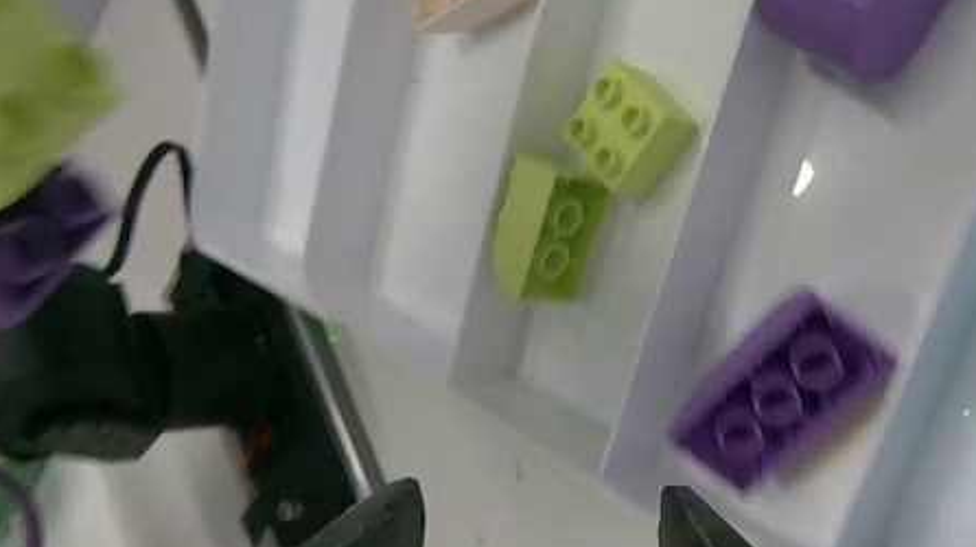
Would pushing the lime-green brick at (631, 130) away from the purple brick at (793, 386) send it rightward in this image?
no

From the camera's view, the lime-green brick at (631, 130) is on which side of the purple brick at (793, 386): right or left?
left

